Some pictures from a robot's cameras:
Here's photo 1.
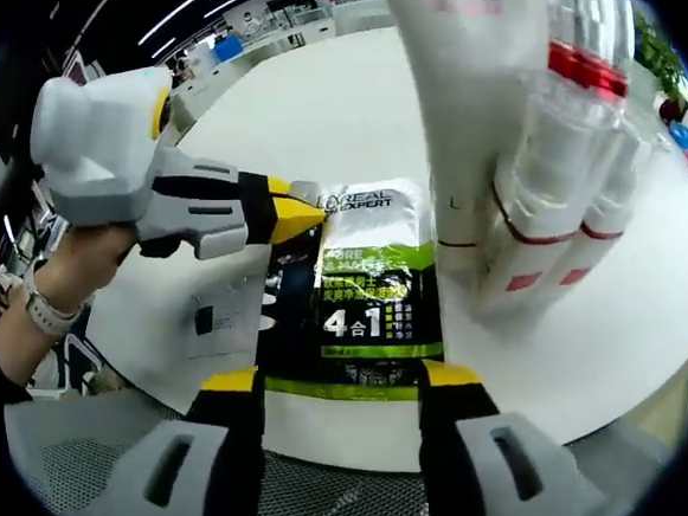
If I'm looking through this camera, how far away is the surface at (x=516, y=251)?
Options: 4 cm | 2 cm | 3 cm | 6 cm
6 cm
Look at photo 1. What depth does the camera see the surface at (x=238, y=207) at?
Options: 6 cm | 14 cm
14 cm
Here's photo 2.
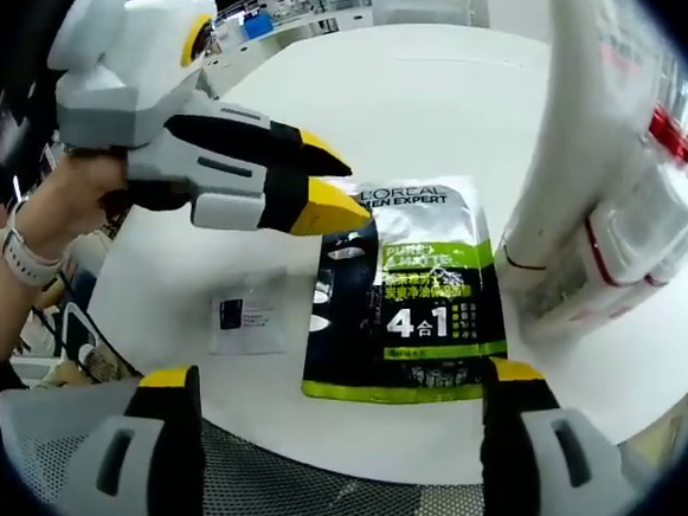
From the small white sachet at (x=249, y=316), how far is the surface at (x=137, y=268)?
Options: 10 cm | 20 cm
20 cm
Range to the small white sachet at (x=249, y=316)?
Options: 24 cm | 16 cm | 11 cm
16 cm
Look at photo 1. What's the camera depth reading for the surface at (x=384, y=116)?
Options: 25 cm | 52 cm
25 cm
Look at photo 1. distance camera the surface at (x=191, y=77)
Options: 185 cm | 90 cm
185 cm
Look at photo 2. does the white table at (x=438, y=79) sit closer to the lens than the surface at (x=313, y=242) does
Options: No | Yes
No
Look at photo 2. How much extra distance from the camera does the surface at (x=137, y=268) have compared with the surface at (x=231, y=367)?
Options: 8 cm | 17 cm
8 cm
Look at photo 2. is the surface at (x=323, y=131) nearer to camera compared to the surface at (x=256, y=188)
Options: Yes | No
No
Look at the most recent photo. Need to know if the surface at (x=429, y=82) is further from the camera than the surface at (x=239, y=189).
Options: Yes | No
Yes
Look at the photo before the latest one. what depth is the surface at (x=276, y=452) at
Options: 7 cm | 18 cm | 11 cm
11 cm
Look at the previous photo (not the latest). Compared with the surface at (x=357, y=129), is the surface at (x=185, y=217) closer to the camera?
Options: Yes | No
Yes
